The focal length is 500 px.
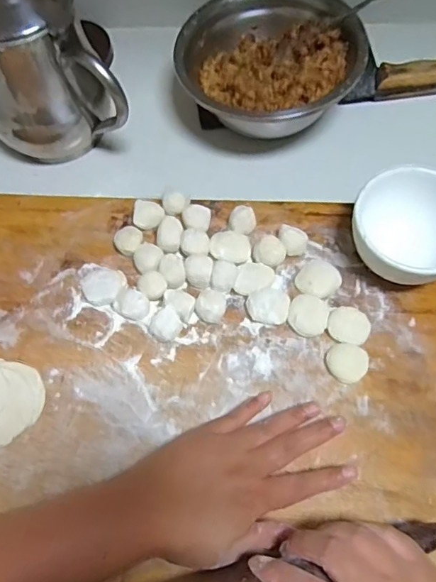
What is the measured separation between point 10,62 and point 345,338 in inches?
14.08

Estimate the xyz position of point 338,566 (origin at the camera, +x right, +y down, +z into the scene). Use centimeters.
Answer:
(6.9, 15.8, 27.1)

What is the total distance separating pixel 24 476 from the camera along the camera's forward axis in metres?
0.362

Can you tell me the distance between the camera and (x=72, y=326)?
0.420 metres

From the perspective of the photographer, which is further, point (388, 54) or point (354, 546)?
point (388, 54)

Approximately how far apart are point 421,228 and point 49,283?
317mm

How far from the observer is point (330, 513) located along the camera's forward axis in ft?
1.143

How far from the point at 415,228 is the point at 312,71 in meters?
0.184

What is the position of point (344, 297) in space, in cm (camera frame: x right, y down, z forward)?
(10.7, 0.9, 42.9)

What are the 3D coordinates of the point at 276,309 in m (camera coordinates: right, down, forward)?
(0.048, 0.018, 0.414)

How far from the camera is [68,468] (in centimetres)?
36.7

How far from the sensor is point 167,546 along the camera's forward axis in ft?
0.988

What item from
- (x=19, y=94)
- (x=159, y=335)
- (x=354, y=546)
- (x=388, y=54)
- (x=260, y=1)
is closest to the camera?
(x=354, y=546)

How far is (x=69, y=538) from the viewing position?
284 mm

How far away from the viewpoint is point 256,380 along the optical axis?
0.398 meters

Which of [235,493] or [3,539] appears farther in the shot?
[235,493]

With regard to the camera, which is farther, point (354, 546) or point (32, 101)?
point (32, 101)

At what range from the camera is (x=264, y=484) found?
0.333 m

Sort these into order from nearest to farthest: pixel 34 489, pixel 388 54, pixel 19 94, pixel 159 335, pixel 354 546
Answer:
pixel 354 546, pixel 34 489, pixel 159 335, pixel 19 94, pixel 388 54

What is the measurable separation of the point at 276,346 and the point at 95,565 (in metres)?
0.211

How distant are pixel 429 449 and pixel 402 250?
164 mm

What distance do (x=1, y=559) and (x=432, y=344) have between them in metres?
0.347

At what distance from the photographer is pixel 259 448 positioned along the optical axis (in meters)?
0.345
